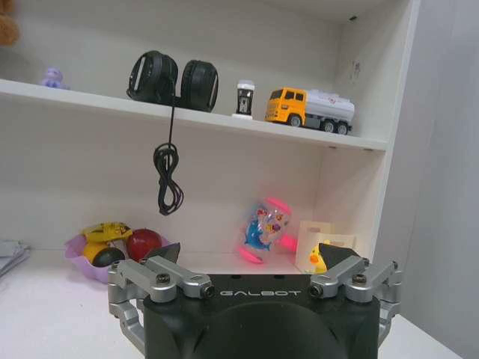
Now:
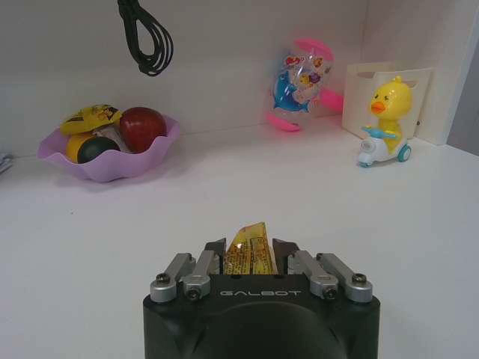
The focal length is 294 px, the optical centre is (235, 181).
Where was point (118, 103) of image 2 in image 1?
[128, 220]
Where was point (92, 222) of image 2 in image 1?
[96, 314]
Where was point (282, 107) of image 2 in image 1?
[250, 244]
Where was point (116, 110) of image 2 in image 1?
[129, 228]
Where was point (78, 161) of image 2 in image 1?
[94, 265]
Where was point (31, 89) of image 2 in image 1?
[68, 201]
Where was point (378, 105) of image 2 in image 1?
[314, 257]
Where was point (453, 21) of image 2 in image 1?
[365, 209]
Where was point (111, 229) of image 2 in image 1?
[111, 322]
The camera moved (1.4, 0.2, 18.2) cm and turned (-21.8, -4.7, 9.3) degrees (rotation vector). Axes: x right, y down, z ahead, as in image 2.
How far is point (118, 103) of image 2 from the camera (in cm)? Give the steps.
Same point in image 1: (128, 220)
Lens distortion: small
With the camera's turn undone = (128, 220) rotated by (21.8, 4.7, -9.3) degrees = (152, 122)
Disparity in x = 152 - 118 = 34 px
Pixels from centre = 152 - 235 = -83 px
Depth = (focal length * move right - pixels from centre * move ahead) / disparity = (294 * 1.4 - (-83) * 18.2) / 34 = (411.6 - (-1510.6)) / 34 = 1922.2 / 34 = 56.5 cm
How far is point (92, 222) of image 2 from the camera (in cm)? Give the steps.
Same point in image 1: (96, 314)
Lens distortion: small
With the camera's turn undone = (96, 314) rotated by (21.8, 4.7, -9.3) degrees = (148, 208)
Disparity in x = 148 - 92 = 56 px
Pixels from centre = 148 - 235 = -87 px
Depth = (focal length * move right - pixels from centre * move ahead) / disparity = (294 * 1.4 - (-87) * 18.2) / 56 = (411.6 - (-1583.4)) / 56 = 1995 / 56 = 35.6 cm
